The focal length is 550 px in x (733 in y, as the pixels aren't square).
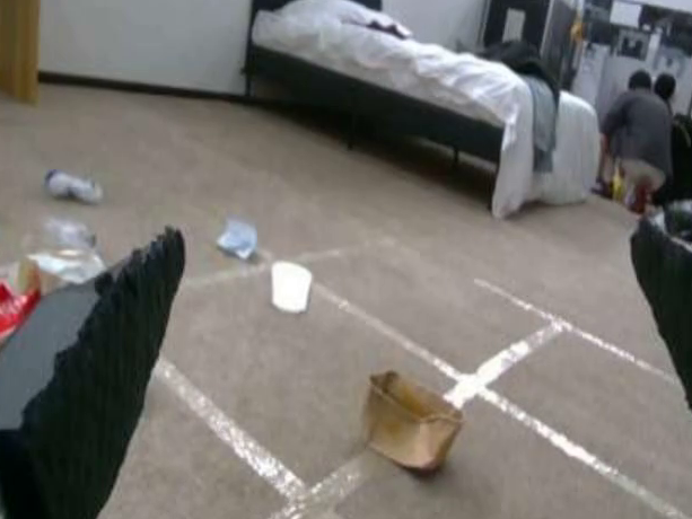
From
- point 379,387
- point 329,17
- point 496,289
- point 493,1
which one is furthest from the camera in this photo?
point 493,1

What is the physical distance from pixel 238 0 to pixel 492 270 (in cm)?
255.4

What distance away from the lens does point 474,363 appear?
1301mm

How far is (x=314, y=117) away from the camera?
160.83 inches

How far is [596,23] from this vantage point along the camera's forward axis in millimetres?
5585

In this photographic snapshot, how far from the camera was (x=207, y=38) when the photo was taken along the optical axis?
11.853 feet

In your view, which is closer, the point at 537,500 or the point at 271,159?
the point at 537,500

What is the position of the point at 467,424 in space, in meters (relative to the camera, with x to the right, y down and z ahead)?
(0.239, 0.241, 1.066)

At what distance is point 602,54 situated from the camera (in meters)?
5.578

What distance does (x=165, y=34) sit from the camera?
3.366 meters

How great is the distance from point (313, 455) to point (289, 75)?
10.002 feet

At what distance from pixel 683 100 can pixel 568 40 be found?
122.7 cm

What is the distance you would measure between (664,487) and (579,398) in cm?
25.8

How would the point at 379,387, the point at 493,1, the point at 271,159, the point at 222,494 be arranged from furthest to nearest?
the point at 493,1 > the point at 271,159 > the point at 379,387 > the point at 222,494

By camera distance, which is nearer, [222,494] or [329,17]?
[222,494]

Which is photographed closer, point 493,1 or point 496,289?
point 496,289

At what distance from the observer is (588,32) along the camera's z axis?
562.6 cm

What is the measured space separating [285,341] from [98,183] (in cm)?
94.1

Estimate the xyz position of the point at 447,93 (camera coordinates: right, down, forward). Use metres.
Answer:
(0.555, -0.682, 2.963)

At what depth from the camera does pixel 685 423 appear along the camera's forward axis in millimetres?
1287

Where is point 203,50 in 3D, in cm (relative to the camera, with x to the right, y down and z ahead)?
(-92.4, -102.9, 360.6)

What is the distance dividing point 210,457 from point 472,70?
8.107ft

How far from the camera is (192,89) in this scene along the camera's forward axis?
3.602m
